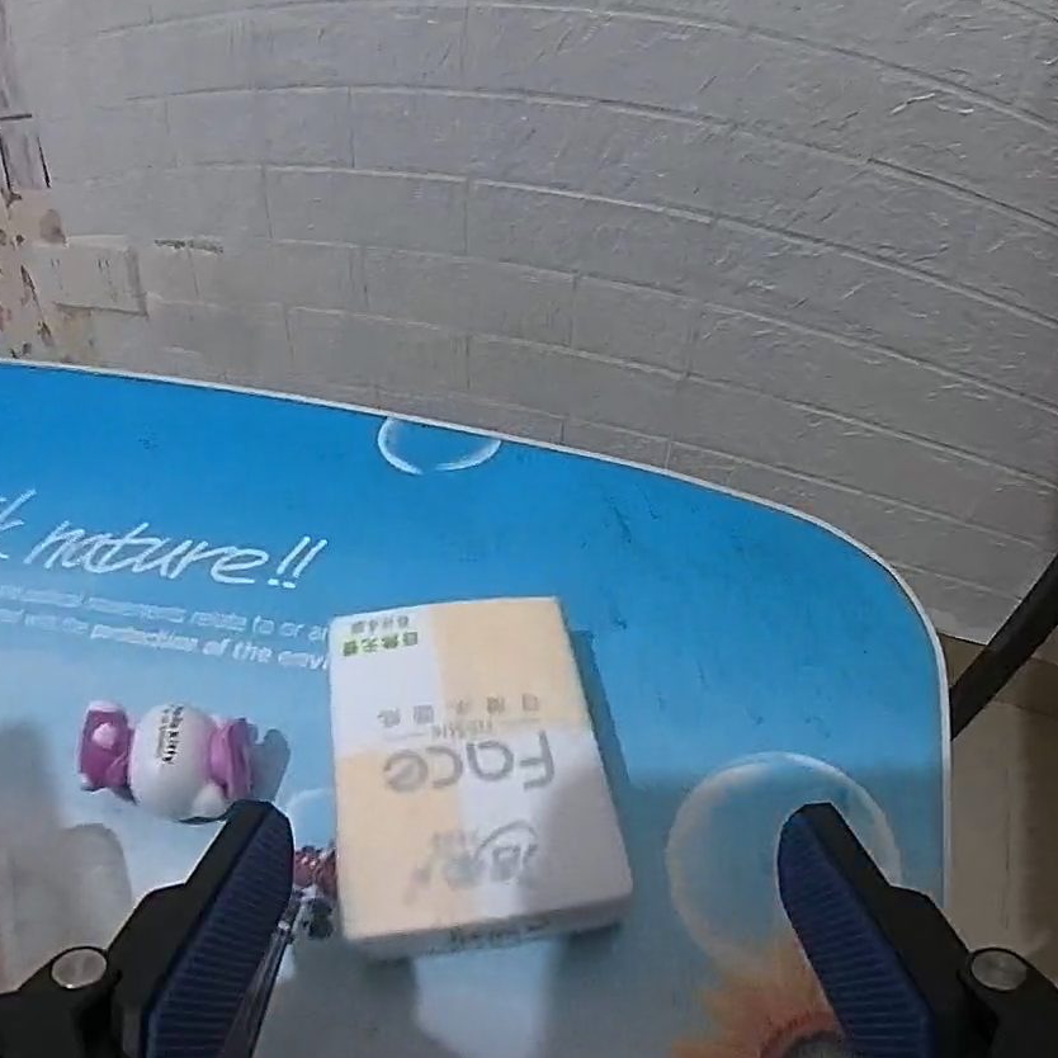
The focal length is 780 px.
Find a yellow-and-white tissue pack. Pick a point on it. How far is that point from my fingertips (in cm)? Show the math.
Where the fingertips would meet: pixel (537, 815), depth ≈ 12.9 cm
Yellow-and-white tissue pack: pixel (476, 809), depth ≈ 12.3 cm
Ahead = object depth - fingertip depth = 12.3 - 12.9 = -0.6 cm
Right of the fingertips ≈ -1.0 cm
Down from the fingertips ≈ -0.3 cm
Total distance = √(ahead² + right² + down²) = √((-0.6)² + (-1.0)² + (-0.3)²) = 1.2 cm
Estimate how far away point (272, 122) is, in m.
0.552
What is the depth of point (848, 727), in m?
0.162
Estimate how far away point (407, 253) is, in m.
0.628
